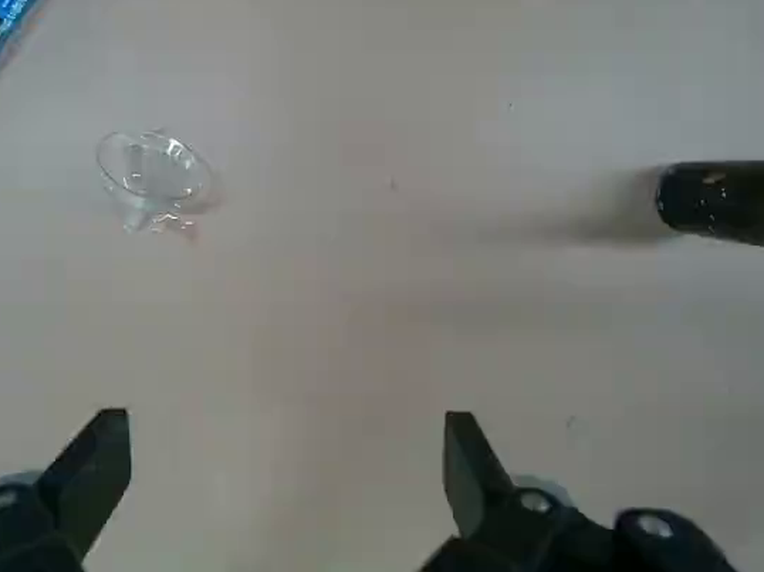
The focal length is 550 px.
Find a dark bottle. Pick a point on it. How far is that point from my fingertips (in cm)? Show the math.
Where the fingertips would meet: pixel (289, 420), depth ≈ 15.6 cm
Dark bottle: pixel (709, 199), depth ≈ 56.8 cm
Ahead = object depth - fingertip depth = 56.8 - 15.6 = 41.2 cm
Right of the fingertips ≈ 41.4 cm
Down from the fingertips ≈ -9.5 cm
Total distance = √(ahead² + right² + down²) = √(41.2² + 41.4² + (-9.5)²) = 59.2 cm
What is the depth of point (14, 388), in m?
0.670
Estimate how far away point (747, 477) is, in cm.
69.6
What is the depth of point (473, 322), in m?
0.666
